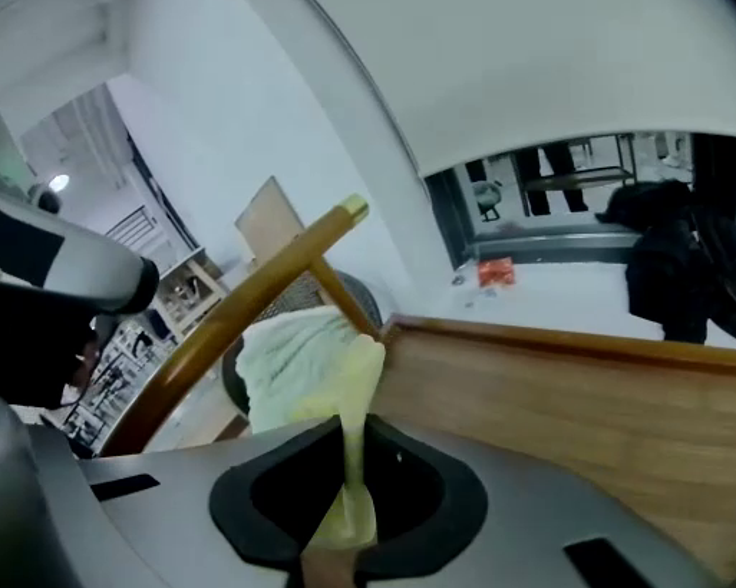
Is pixel (x=441, y=397) less than 100 millimetres out from the lens? Return a boolean.
Answer: false
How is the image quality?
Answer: Somewhat soft and blurry, with wide-angle distortion
What's the depth of the slanting wooden pole at (x=246, y=293) in this frame in mm?
Answer: The depth is 141 millimetres.
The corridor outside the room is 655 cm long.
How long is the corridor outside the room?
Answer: 655 cm
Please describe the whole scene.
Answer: A gripper with black jaws is in front of a pale yellow item, beside a wooden surface with a raised edge. Behind it are a curved wooden bar and a pale green cloth. There is a white wall, a window with a blind, and an open room in the background.
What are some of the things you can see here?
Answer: Gripper, yellow item, wooden furniture, green cloth, window, dark fabric
Is pixel (x=332, y=217) or is pixel (x=515, y=174) the farther one from the camera?
Answer: Pixel (x=515, y=174), by depth.
